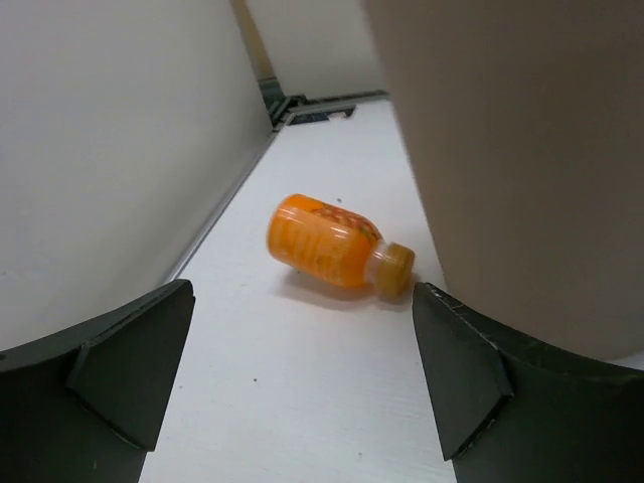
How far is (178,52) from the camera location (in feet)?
1.687

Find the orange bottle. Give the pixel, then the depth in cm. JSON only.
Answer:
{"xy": [327, 242], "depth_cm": 31.4}

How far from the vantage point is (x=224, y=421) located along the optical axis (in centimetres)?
29.7

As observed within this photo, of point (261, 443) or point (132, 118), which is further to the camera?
point (132, 118)

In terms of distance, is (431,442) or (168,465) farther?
(168,465)

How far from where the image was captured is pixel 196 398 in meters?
0.320

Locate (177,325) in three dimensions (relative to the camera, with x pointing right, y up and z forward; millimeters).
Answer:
(-47, -27, 135)

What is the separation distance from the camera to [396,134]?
0.481 m

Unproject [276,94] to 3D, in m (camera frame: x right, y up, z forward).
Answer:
(-0.068, 0.268, 0.698)

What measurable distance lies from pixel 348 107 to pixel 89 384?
569 millimetres

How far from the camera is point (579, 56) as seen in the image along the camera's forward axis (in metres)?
0.109

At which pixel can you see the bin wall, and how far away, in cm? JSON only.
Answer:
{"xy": [523, 151], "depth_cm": 14.1}

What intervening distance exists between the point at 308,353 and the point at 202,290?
15.5 cm

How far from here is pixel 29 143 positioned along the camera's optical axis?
1.219 ft

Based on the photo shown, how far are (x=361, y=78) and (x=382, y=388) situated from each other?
1.639ft

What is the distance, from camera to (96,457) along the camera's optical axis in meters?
0.087

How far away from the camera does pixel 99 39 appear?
1.381ft

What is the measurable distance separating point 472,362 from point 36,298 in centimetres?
43.3

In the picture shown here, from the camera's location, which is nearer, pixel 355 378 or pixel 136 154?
pixel 355 378
